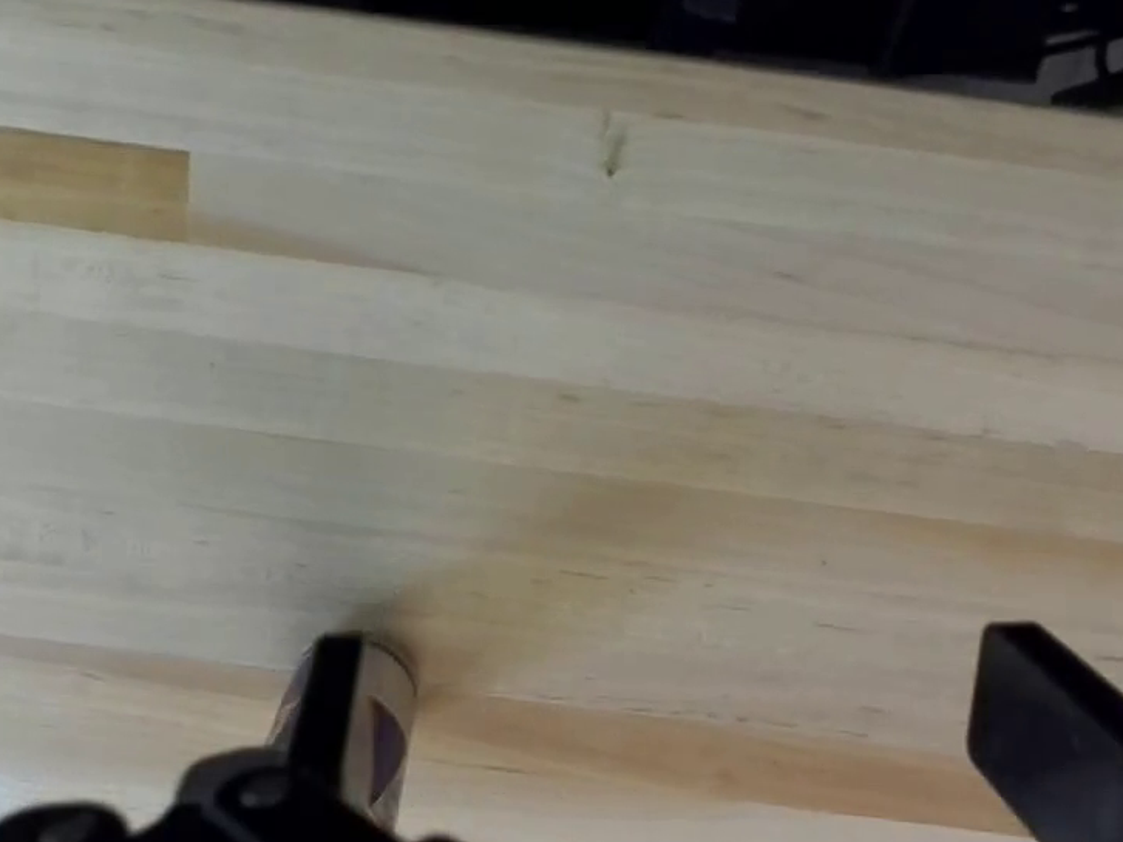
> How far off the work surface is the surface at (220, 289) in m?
0.000
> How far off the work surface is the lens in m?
0.447
